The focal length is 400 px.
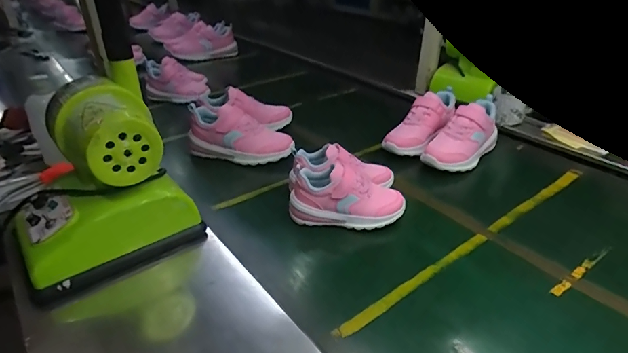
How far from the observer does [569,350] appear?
1.616 feet

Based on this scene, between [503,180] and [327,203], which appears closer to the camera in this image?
[327,203]

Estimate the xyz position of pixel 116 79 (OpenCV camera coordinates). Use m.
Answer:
(-0.285, -0.139, 0.574)

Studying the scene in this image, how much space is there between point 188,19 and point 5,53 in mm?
681

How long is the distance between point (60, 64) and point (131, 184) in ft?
4.238

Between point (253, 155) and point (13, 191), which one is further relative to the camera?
point (253, 155)

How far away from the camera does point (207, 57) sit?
5.088 feet

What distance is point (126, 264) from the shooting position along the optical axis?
564 mm

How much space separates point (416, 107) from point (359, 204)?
354 millimetres

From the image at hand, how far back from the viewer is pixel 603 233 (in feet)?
2.990

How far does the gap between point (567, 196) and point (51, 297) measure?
102.2 centimetres

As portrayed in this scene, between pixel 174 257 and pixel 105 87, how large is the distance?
269 mm

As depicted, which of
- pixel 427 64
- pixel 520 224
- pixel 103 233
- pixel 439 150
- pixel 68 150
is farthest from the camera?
pixel 427 64

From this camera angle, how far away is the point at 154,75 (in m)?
1.143

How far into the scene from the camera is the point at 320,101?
125.1 cm

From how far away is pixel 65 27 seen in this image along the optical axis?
1.873 metres

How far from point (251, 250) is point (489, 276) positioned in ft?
1.228

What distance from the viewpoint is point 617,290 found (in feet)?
2.928

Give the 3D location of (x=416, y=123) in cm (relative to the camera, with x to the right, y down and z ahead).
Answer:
(22.9, -11.8, 89.3)

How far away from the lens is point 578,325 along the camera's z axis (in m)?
0.522

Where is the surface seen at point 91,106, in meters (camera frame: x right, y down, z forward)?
(-0.293, -0.091, 0.524)

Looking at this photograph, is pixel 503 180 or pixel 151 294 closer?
pixel 151 294

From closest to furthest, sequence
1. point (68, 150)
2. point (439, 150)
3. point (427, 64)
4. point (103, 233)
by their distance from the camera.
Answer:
point (103, 233), point (68, 150), point (439, 150), point (427, 64)
